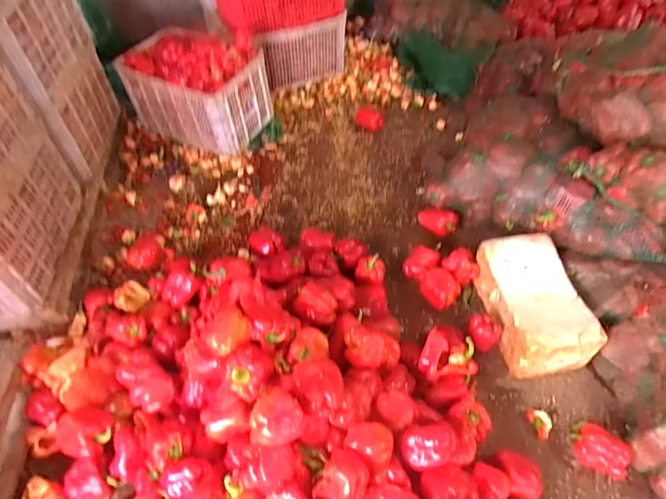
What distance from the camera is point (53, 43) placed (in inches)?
49.26

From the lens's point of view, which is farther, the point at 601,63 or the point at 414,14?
the point at 414,14

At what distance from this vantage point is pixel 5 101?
1.060 metres

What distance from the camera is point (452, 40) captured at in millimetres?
2067

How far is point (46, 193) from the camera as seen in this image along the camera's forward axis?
1.182 meters

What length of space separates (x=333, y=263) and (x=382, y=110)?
858 mm

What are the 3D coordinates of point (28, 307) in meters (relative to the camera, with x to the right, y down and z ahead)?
(-0.757, 0.143, 1.085)

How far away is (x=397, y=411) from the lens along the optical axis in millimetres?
959

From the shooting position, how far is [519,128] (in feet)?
4.276

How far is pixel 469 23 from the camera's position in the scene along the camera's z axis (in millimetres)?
2006

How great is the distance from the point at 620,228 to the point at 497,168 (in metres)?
0.357

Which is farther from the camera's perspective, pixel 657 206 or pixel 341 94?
pixel 341 94

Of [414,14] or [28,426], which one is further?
[414,14]

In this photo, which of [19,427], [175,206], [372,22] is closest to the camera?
[19,427]

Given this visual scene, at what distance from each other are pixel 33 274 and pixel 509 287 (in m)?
1.212

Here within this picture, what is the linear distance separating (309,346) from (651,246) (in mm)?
904

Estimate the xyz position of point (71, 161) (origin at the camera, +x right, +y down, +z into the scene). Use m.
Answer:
(-0.790, -0.266, 1.321)

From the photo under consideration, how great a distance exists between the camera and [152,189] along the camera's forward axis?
5.161ft

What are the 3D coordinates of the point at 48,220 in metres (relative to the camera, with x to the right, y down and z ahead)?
(-0.768, -0.079, 1.182)

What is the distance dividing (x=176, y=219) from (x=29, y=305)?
0.526 meters

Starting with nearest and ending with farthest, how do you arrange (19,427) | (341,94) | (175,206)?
(19,427) → (175,206) → (341,94)

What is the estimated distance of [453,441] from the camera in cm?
96.2

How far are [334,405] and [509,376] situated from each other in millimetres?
536
